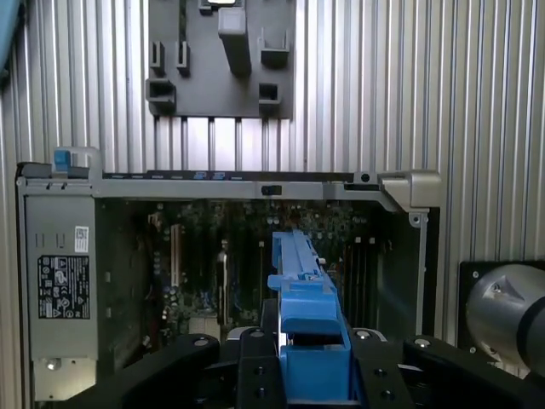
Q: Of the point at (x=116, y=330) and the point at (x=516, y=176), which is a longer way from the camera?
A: The point at (x=516, y=176)
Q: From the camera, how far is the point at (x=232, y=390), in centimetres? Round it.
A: Approx. 11 centimetres
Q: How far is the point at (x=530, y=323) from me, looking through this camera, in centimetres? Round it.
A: Approx. 43 centimetres
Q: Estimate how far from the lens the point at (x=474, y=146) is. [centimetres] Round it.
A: Approx. 51 centimetres
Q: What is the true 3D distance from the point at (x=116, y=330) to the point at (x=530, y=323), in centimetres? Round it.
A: Approx. 51 centimetres
